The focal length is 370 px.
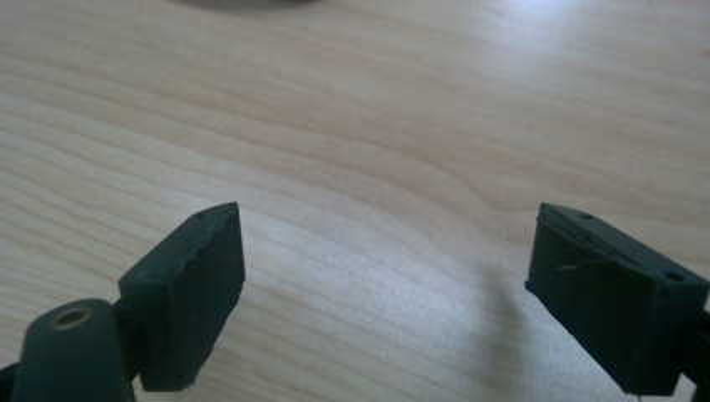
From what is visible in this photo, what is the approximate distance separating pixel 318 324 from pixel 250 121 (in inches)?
3.40

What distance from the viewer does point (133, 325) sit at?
60mm

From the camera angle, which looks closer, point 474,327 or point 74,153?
point 474,327

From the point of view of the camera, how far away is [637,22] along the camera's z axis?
171mm

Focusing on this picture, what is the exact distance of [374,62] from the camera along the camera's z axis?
0.164 metres

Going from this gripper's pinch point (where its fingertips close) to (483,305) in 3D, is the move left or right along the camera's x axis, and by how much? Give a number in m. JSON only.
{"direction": "right", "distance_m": 0.030}

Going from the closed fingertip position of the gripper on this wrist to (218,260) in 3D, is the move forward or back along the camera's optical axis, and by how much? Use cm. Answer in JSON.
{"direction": "back", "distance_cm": 3.2}

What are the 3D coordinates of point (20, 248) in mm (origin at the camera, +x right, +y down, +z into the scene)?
(-115, 17, 124)

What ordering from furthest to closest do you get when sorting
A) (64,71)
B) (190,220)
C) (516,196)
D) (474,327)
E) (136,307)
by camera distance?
(64,71) → (516,196) → (474,327) → (190,220) → (136,307)

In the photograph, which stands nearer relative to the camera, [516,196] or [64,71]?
[516,196]

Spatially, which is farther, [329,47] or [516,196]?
[329,47]

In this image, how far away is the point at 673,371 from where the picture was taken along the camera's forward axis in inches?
2.46

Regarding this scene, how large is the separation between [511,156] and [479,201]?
24mm

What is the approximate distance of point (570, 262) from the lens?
7.8 cm

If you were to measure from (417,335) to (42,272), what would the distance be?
0.406ft

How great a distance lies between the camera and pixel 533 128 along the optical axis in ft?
0.468

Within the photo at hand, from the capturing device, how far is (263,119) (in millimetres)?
149

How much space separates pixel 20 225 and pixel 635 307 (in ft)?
0.592

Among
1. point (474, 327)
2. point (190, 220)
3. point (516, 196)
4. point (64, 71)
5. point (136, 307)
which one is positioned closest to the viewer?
point (136, 307)

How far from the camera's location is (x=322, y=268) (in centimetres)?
11.8

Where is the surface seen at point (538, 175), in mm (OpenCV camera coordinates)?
(67, -9, 132)

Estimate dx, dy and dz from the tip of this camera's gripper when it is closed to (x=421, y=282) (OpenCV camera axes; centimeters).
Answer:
(1.2, 1.9, 0.2)

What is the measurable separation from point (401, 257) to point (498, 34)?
12.2cm

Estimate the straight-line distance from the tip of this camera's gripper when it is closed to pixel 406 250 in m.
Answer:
0.015

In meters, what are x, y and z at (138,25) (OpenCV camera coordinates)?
(-0.110, -0.089, 0.184)

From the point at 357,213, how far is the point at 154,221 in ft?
0.235

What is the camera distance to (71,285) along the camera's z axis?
0.117m
